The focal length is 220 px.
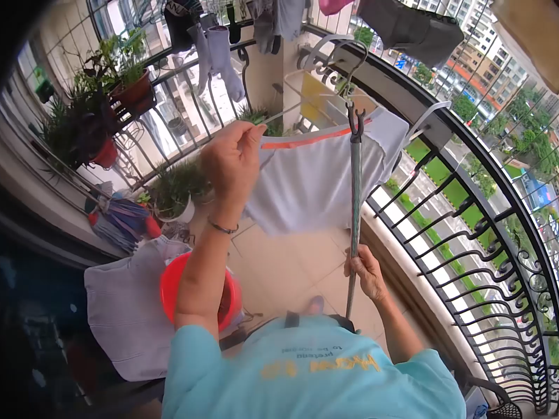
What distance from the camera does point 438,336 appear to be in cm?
105.5

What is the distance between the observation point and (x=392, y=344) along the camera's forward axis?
0.373 meters

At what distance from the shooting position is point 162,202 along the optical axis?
4.673 feet

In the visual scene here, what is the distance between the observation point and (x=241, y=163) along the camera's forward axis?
0.264 m

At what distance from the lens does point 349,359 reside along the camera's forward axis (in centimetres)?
22.5

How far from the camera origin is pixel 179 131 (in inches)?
52.57

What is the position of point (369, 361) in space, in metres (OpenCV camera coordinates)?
(0.113, 0.203, 0.215)

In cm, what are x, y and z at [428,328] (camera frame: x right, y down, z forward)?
(107.7, 89.9, 113.0)

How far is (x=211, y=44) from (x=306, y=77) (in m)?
0.403

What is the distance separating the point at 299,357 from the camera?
24.4cm

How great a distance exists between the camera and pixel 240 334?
30.74 inches

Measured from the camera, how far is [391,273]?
128.3 cm

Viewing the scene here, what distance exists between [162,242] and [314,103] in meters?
0.931

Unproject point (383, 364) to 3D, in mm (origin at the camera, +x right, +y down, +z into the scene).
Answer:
(151, 238, 237)
